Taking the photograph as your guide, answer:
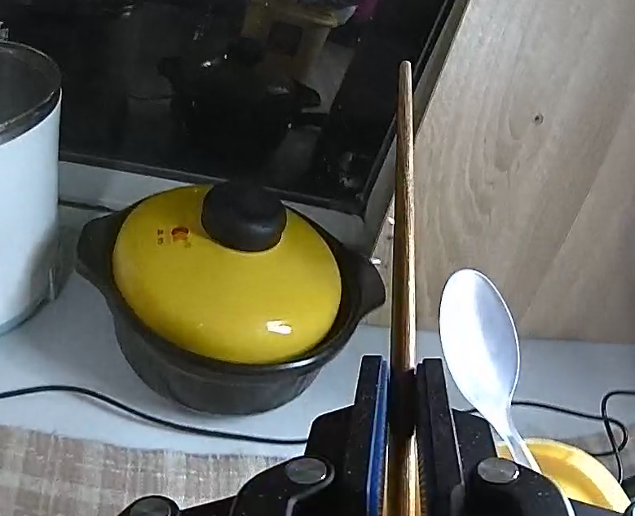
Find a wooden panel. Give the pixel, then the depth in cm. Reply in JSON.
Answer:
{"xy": [601, 122], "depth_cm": 35.2}

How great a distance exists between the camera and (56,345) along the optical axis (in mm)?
310

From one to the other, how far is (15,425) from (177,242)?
0.154m

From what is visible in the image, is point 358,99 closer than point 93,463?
No

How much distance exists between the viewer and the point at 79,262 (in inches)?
10.70

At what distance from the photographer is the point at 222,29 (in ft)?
1.254

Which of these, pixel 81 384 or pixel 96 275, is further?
pixel 81 384

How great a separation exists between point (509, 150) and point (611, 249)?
0.174m

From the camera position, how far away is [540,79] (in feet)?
1.072

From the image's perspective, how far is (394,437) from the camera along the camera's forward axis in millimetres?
110

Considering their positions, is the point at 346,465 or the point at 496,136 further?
the point at 496,136

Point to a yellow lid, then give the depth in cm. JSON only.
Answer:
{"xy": [226, 293], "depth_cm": 26.5}

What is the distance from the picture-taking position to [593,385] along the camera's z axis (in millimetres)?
442

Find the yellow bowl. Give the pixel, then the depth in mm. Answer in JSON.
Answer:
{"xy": [568, 469], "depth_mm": 171}

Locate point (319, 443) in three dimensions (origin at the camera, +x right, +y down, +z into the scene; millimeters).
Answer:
(0, 36, 93)

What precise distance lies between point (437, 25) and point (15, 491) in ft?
1.489

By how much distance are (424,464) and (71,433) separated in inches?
10.15

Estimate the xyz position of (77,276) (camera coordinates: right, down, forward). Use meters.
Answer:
(-0.190, 0.015, 0.363)

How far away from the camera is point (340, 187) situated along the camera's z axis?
1.606 feet

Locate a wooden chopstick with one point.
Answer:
(407, 220)

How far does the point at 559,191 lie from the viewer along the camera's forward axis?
15.07 inches
